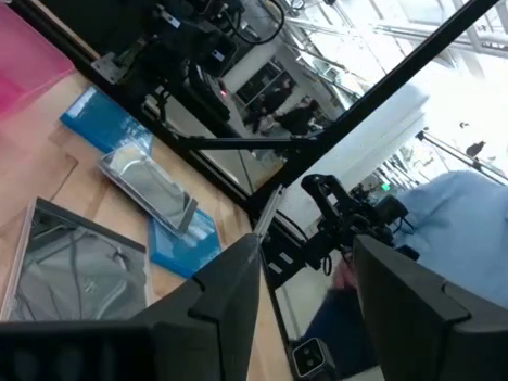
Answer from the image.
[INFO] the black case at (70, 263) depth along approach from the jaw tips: 18.5 centimetres
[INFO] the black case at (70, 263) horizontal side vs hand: left
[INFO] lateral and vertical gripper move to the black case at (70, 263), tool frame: left by 20.4 centimetres, down by 12.0 centimetres
